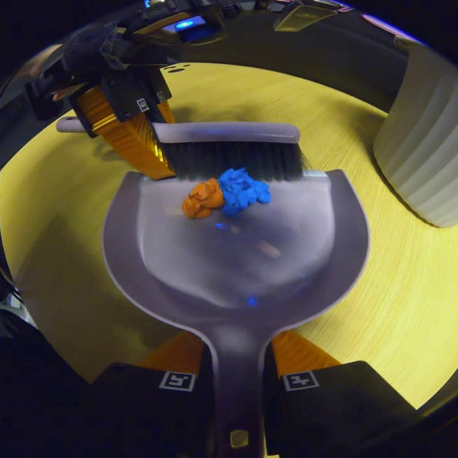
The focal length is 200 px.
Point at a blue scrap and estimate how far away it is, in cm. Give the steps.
Position in the image: (245, 191)
Endpoints: (222, 193), (268, 187)
Apparent size = √((268 - 222)² + (193 - 187)²) = 46 px
Real size ≈ 3.9 cm
Depth = focal length · real size / apparent size = 200 · 3.9 / 46 = 17.0 cm
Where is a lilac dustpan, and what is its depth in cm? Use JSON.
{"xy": [237, 277], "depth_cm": 15.0}
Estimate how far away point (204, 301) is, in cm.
14.3
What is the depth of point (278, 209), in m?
0.167
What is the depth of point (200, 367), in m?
0.079
